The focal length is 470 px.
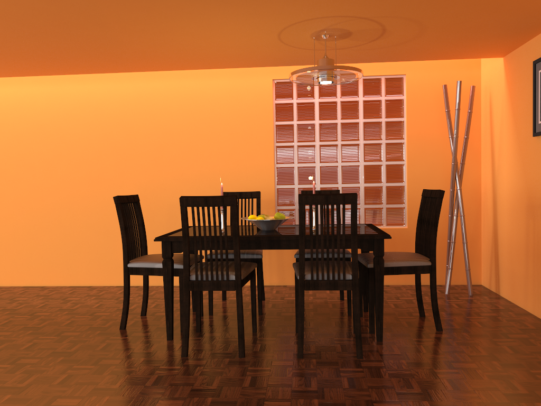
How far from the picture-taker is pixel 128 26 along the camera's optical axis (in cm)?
253

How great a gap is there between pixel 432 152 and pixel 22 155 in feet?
11.4

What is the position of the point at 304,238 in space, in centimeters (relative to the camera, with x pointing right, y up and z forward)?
(16, -17, 227)

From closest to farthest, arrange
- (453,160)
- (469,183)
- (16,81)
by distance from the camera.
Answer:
(453,160)
(469,183)
(16,81)

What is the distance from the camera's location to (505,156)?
3307mm

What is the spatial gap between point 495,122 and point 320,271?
2.06 m

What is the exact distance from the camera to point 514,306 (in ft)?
10.3

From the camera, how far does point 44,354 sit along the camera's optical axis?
2.40 metres

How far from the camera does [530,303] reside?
2974mm

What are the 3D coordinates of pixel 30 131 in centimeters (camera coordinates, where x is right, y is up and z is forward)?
(-208, 62, 405)

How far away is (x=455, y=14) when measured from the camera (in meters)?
2.44

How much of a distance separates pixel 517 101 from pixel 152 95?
9.11 feet

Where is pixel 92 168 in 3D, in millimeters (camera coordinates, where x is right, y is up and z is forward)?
(-1530, 292, 4021)

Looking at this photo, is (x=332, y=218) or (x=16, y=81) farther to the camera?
(x=16, y=81)

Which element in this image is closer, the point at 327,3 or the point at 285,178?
the point at 327,3

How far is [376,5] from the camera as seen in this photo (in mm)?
2289

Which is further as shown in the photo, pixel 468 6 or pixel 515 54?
pixel 515 54

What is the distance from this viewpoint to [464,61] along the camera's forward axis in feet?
12.3

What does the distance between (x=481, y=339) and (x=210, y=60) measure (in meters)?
2.41

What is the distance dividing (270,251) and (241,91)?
1357 mm

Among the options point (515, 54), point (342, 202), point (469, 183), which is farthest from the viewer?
point (469, 183)

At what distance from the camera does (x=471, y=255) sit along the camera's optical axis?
3807mm

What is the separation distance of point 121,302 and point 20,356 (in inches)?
42.8
